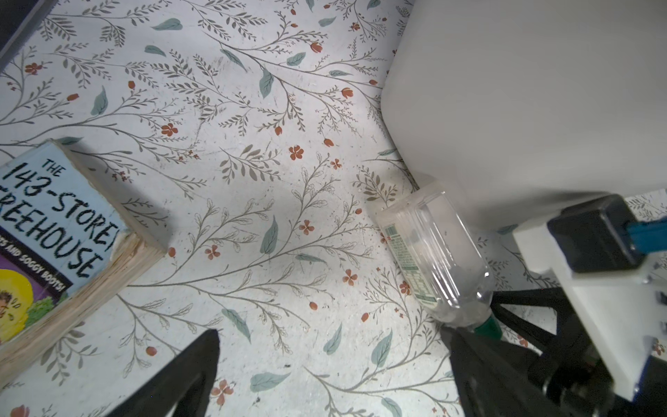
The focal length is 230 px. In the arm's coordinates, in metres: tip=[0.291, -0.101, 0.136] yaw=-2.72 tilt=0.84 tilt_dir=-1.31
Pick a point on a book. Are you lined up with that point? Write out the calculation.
Book: pixel (77, 248)
Where the gripper would land, going straight down: (305, 322)
Gap right in the image ≈ -0.166 m
Gap up in the image ≈ 0.049 m
Image right, in the arm's axes = (cos(yaw), sin(yaw)) = (cos(-2.72), sin(-2.72)) = (-0.912, -0.409)
Image up, in the arm's axes = (-sin(yaw), cos(yaw)) = (0.409, -0.912)
Move = gap right × image right + gap up × image up = -0.166 × (-0.912, -0.409) + 0.049 × (0.409, -0.912) = (0.171, 0.023) m
New position = tip + move = (0.291, -0.101) + (0.171, 0.023) = (0.462, -0.078) m
Distance to move = √(0.171² + 0.023²) = 0.173 m
Lined up (within 0.02 m)? 0.173 ≥ 0.02, so no
